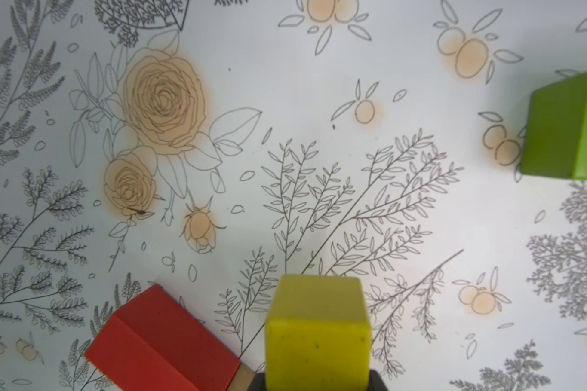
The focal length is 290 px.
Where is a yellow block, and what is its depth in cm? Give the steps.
Pixel: (317, 336)
Endpoints: (266, 377), (367, 377)
Apparent size = 367 - 266 = 101 px
Real size ≈ 2.7 cm
Distance = focal length * real size / apparent size = 290 * 2.7 / 101 = 7.8 cm
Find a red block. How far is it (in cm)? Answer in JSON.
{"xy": [156, 352], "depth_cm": 12.2}
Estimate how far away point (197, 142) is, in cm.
13.1
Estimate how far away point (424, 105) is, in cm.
11.6
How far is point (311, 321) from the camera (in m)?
0.074
